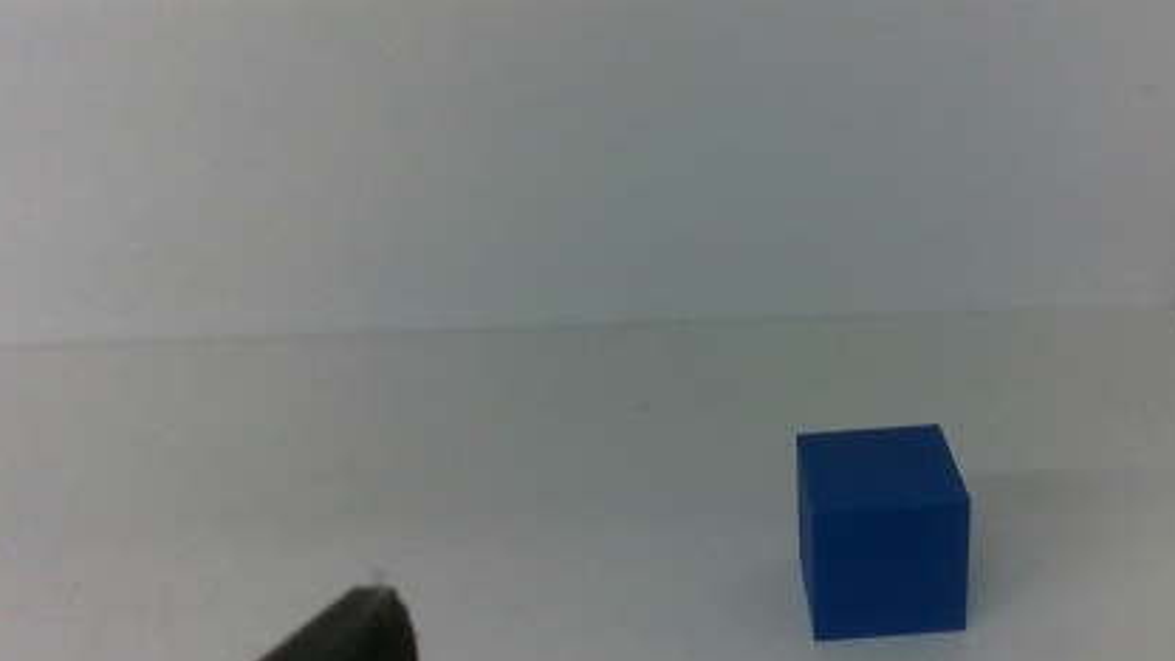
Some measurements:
* **the blue cube breadth:** 2.1 inches
* **the blue cube depth:** 15.5 inches
